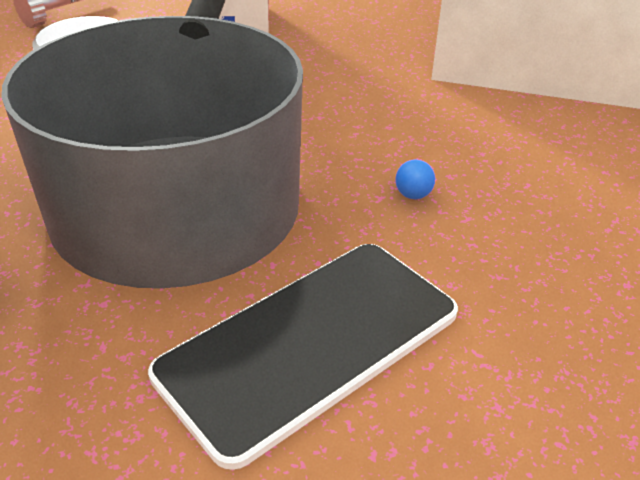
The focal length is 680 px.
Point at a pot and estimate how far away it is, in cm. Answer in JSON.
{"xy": [161, 101], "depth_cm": 49.7}
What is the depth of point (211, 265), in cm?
39.3
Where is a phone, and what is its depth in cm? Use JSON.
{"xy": [298, 352], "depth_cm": 34.9}
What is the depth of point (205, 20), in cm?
46.1
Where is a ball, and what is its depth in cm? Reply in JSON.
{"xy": [415, 179], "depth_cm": 44.9}
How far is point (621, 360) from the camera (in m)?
0.360
